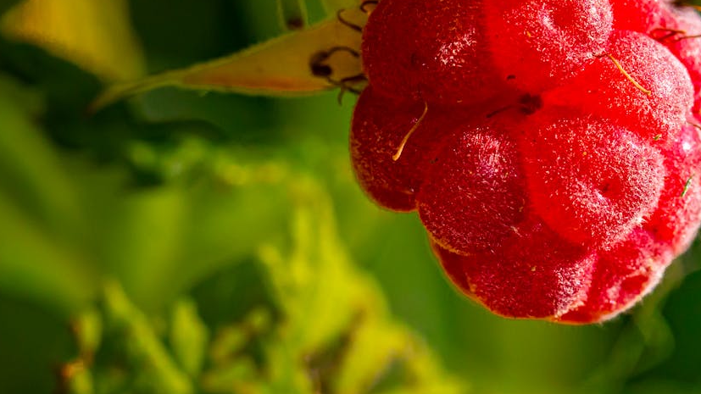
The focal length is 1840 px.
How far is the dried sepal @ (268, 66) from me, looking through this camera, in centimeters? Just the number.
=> 8.0
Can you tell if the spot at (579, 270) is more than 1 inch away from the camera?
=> Yes.
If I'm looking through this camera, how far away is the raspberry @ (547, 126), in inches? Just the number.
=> 2.9
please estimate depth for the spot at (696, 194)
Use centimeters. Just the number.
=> 7.5
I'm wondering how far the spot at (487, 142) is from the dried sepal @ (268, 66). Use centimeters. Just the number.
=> 1.2
